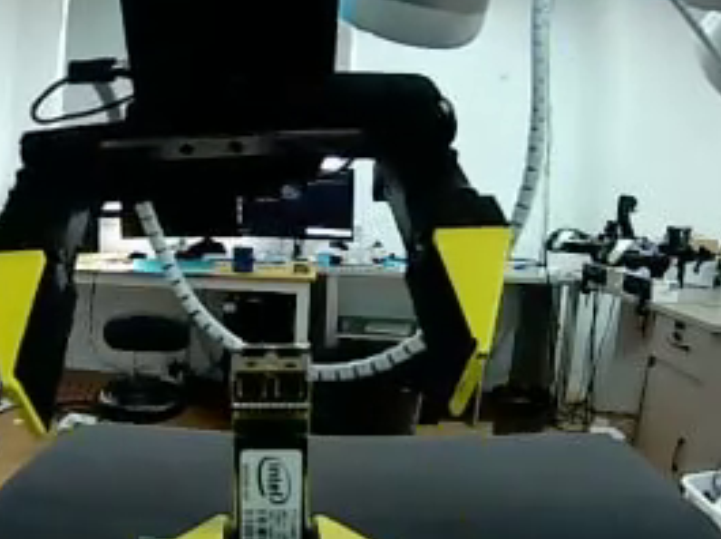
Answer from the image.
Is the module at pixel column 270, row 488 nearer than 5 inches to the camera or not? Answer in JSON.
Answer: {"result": true}
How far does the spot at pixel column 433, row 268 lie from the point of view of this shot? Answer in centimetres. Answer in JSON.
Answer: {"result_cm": 13.0}
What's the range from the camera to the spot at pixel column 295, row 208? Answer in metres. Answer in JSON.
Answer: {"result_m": 2.750}
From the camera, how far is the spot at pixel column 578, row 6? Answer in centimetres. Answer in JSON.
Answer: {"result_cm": 285.0}
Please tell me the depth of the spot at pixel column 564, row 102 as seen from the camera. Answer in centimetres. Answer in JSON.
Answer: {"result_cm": 291.1}
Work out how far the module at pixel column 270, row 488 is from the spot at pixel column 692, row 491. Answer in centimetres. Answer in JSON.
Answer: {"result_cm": 197.1}
